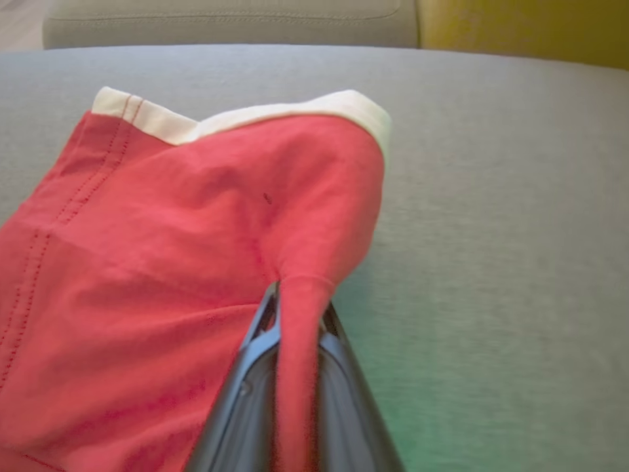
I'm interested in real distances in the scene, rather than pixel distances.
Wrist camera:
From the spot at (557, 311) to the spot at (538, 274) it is 2.1 centimetres.
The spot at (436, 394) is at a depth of 13.5 centimetres.
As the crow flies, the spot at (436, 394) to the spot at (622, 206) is 18.0 centimetres.
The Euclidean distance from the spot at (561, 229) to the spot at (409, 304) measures 10.8 centimetres.
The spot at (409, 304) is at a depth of 15.9 centimetres.
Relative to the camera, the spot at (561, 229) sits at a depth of 19.4 centimetres.
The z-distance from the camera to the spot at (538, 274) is 17.4 centimetres.
